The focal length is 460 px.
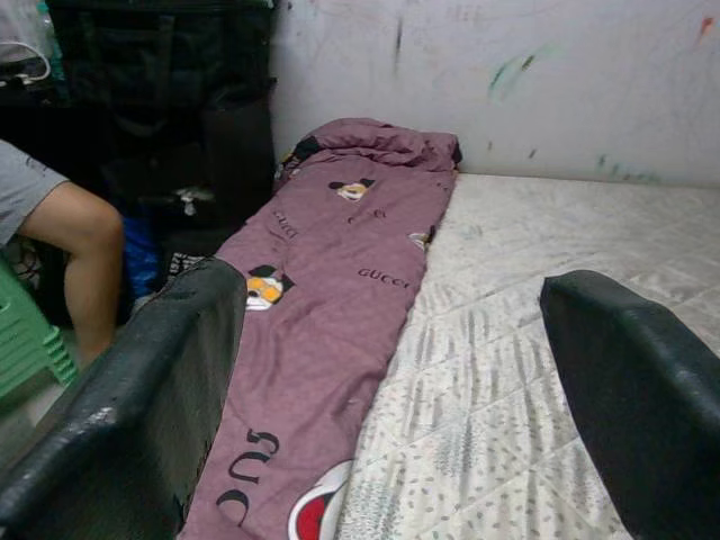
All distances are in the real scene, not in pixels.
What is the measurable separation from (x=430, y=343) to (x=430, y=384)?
83 millimetres

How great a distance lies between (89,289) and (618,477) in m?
1.12

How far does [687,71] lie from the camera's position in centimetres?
110.5

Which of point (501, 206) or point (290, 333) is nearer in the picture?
point (290, 333)

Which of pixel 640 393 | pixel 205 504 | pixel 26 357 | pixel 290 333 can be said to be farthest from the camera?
pixel 26 357

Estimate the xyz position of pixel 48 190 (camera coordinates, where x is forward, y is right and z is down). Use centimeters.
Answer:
(91.5, -61.8, -15.0)

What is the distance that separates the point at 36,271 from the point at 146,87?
20.97 inches

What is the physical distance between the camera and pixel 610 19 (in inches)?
43.08

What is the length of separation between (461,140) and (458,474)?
1015 mm

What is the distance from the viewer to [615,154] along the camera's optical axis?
1.23 m

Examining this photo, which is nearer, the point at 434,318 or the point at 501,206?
the point at 434,318

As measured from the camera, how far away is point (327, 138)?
1.32m

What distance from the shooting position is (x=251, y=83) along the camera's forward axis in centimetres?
109.5

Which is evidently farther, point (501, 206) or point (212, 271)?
point (501, 206)

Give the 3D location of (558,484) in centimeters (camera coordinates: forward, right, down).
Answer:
(48.5, 21.2, 23.2)

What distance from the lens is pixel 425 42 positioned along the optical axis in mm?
1212

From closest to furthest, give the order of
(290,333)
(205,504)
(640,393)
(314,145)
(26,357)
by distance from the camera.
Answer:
(640,393), (205,504), (290,333), (26,357), (314,145)

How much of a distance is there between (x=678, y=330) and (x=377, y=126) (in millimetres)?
1294

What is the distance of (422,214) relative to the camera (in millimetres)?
1017

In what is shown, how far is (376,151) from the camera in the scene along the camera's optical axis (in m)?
1.29

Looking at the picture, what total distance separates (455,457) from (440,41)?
41.96 inches

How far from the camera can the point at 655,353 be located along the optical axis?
2.61 inches

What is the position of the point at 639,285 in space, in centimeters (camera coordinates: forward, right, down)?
(80.7, 49.7, 3.4)
